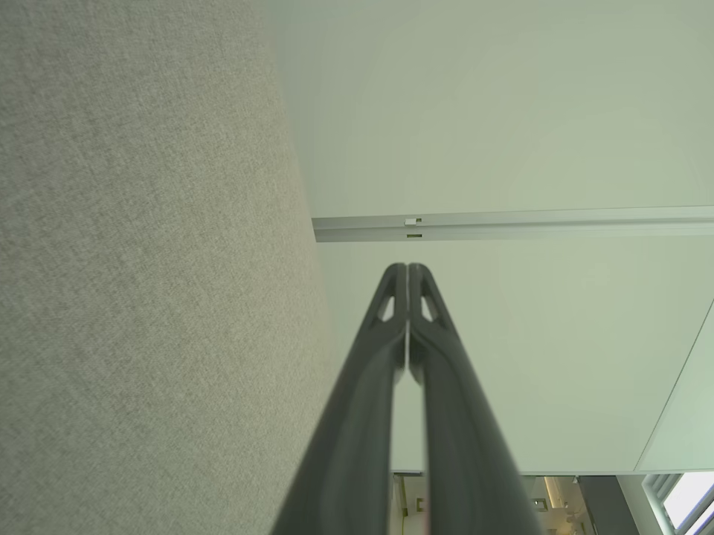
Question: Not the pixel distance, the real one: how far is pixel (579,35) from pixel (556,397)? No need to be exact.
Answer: 37 inches

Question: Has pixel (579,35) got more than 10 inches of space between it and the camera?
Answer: yes

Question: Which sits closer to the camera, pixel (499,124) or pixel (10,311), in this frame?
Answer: pixel (10,311)

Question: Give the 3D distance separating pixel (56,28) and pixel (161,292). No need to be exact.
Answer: 5 inches

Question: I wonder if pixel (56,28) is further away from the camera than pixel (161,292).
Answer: no

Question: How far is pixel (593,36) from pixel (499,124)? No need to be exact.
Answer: 8 inches

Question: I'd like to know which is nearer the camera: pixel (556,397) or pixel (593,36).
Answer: pixel (593,36)

